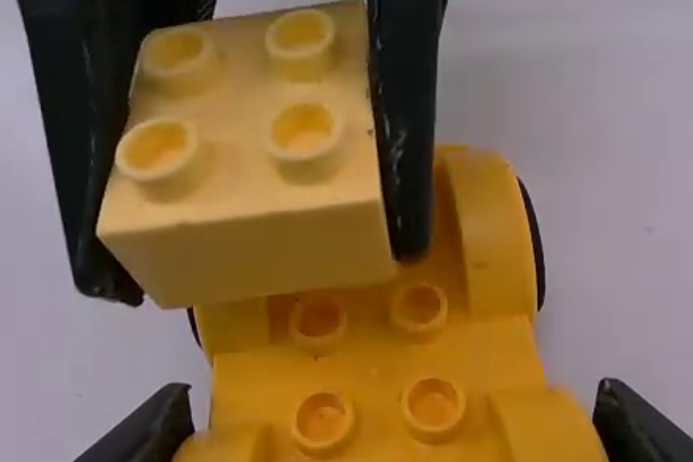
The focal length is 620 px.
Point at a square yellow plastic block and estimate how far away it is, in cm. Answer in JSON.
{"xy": [244, 194], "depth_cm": 7.1}
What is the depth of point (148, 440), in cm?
7.4
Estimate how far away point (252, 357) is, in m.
0.095
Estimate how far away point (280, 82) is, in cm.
8.1
